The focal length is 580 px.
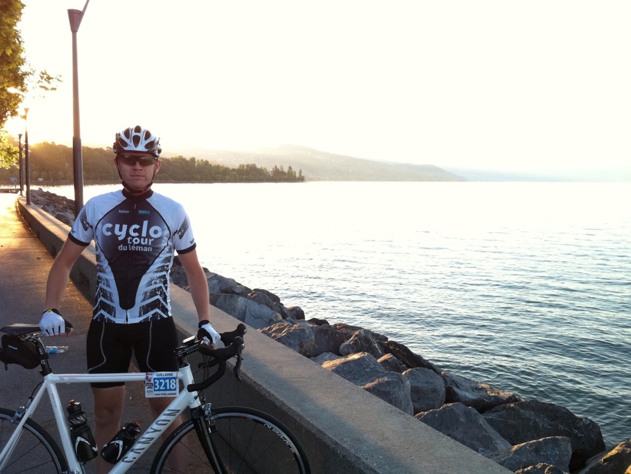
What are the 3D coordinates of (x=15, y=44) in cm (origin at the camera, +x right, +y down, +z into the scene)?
(-736, -472, 1411)

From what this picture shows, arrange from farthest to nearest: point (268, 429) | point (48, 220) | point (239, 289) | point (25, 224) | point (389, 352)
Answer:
point (25, 224) → point (48, 220) → point (239, 289) → point (389, 352) → point (268, 429)

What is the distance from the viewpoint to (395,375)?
19.5ft

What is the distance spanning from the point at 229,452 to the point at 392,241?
51.0m

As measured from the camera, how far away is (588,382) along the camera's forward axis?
15.6 meters

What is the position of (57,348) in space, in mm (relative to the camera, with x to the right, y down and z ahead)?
(-1327, 574, 2956)

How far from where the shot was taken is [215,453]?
2774 mm

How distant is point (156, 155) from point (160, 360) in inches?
42.8

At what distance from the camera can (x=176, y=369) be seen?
3.25m

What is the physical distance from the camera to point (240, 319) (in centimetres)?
969

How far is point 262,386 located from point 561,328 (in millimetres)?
20458

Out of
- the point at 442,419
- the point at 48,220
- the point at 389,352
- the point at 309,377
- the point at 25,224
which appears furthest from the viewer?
the point at 25,224

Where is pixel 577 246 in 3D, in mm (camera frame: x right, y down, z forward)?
(22894, 859, 50237)

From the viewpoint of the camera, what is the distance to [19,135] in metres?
44.2

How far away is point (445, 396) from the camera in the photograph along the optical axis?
911cm

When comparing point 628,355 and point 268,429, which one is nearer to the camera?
point 268,429

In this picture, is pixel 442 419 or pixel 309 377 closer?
pixel 309 377

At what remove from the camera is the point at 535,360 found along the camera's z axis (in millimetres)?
17449

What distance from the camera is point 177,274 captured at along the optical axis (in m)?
14.2

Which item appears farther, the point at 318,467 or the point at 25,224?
the point at 25,224

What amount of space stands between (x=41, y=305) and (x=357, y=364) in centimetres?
568

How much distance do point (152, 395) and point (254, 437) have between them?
61 cm

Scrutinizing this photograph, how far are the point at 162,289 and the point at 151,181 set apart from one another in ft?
1.91
